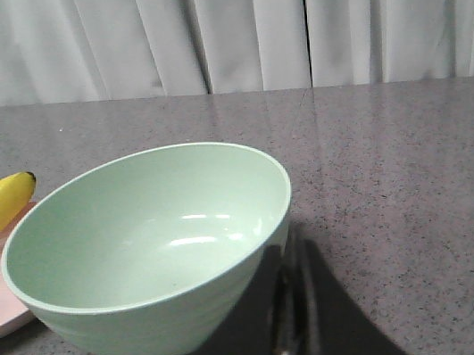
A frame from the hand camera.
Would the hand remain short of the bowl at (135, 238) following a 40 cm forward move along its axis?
No
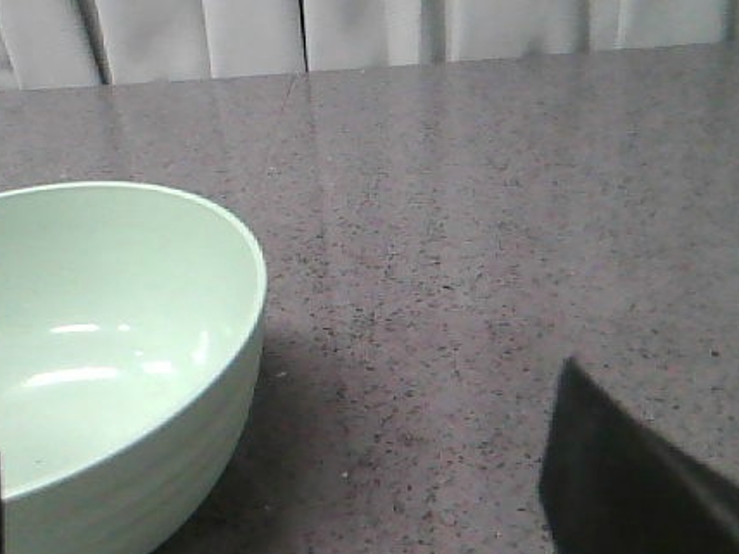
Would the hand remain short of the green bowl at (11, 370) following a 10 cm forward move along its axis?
Yes
